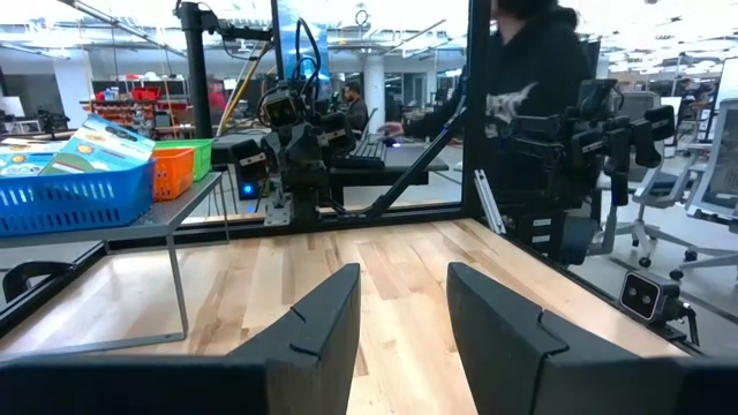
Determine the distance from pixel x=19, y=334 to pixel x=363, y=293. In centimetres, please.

40.9 cm

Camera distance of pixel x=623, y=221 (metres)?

2.651 m

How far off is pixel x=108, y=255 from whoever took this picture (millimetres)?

659 mm

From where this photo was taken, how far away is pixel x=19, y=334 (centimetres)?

43.2 cm

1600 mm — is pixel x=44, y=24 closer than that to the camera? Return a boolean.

False

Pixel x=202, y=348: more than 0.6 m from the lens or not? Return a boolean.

False

